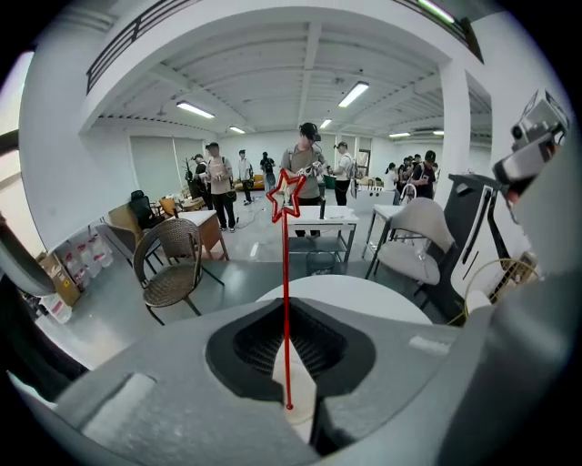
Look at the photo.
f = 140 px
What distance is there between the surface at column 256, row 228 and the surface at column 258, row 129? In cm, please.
~487.0 cm
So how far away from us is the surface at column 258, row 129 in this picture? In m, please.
About 5.037 m from the camera.
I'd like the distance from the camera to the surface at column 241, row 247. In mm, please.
The surface at column 241, row 247 sits about 2250 mm away.
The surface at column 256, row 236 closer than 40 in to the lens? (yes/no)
no
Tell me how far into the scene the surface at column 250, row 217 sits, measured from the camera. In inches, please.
The surface at column 250, row 217 sits about 134.2 in away.
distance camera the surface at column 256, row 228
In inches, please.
The surface at column 256, row 228 sits about 110.9 in away.
